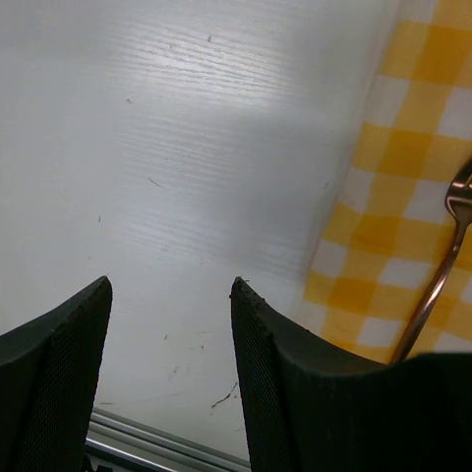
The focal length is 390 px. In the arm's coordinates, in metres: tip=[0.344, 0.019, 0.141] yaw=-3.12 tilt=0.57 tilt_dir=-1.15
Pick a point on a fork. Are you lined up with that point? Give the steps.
Fork: pixel (471, 201)
Going straight down, the gripper lands at: (222, 198)
Offset right in the image ≈ 0.148 m
Offset up in the image ≈ 0.010 m
Image right, in the arm's axes = (cos(yaw), sin(yaw)) = (cos(-3.12), sin(-3.12)) = (-1.000, -0.022)
Image up, in the arm's axes = (-sin(yaw), cos(yaw)) = (0.022, -1.000)
Move = offset right × image right + offset up × image up = 0.148 × (-1.000, -0.022) + 0.010 × (0.022, -1.000) = (-0.148, -0.013) m
New position = tip + move = (0.344, 0.019) + (-0.148, -0.013) = (0.196, 0.006) m
Length of the move = √((-0.148)² + (-0.013)²) = 0.149 m
Lined up (within 0.02 m)? 0.149 ≥ 0.02, so no
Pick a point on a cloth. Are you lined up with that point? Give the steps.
Cloth: pixel (432, 105)
Going straight down, the gripper lands at: (222, 198)
Offset right in the image ≈ 0.114 m
Offset up in the image ≈ 0.063 m
Image right, in the arm's axes = (cos(yaw), sin(yaw)) = (cos(-3.12), sin(-3.12)) = (-1.000, -0.022)
Image up, in the arm's axes = (-sin(yaw), cos(yaw)) = (0.022, -1.000)
Move = offset right × image right + offset up × image up = 0.114 × (-1.000, -0.022) + 0.063 × (0.022, -1.000) = (-0.113, -0.066) m
New position = tip + move = (0.344, 0.019) + (-0.113, -0.066) = (0.231, -0.047) m
Length of the move = √((-0.113)² + (-0.066)²) = 0.131 m
Lined up (within 0.02 m)? 0.131 ≥ 0.02, so no
